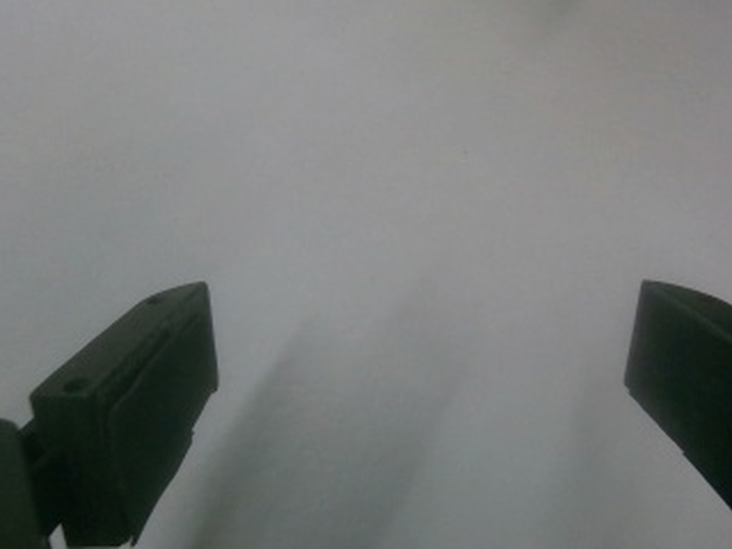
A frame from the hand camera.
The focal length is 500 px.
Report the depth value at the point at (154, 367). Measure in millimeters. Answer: 72 mm
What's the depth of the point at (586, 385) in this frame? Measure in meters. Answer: 0.147 m
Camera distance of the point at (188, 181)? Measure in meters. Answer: 0.163 m
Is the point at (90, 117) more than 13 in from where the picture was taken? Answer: no
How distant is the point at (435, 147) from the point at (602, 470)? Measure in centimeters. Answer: 12.0 cm
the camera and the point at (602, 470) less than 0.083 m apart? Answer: no
